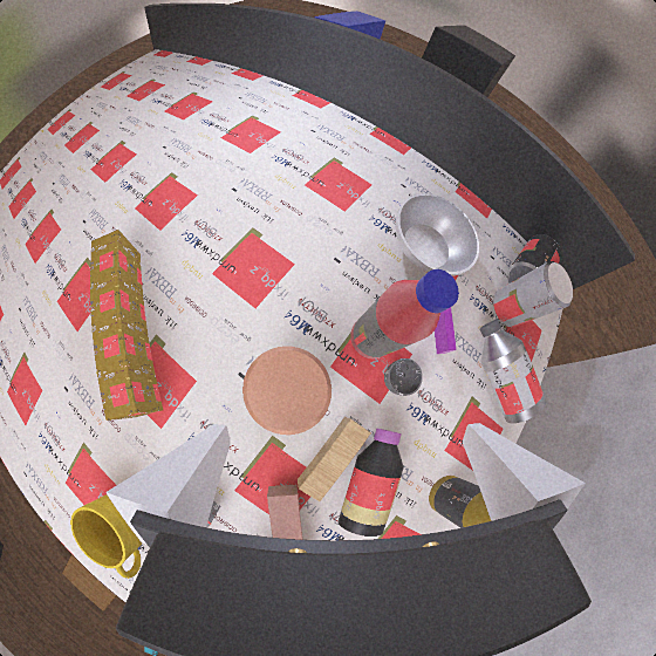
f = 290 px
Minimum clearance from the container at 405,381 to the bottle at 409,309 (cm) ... 1.3
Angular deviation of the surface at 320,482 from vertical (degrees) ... 90
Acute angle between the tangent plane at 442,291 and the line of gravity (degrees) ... 90
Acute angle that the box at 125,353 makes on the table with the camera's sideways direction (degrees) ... 72
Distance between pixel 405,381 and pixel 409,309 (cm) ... 16.3
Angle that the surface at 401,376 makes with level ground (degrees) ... 0
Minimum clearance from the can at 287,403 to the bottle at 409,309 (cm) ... 6.1
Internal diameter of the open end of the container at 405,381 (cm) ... 4.2
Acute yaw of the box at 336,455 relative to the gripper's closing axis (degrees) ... 55
